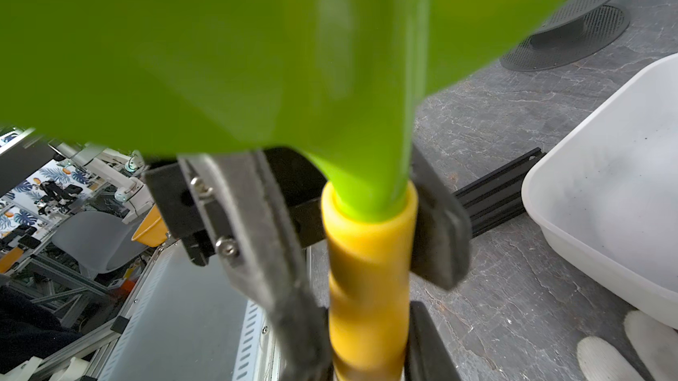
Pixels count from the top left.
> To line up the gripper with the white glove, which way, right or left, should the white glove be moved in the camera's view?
left
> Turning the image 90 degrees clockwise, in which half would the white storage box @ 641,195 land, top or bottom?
bottom
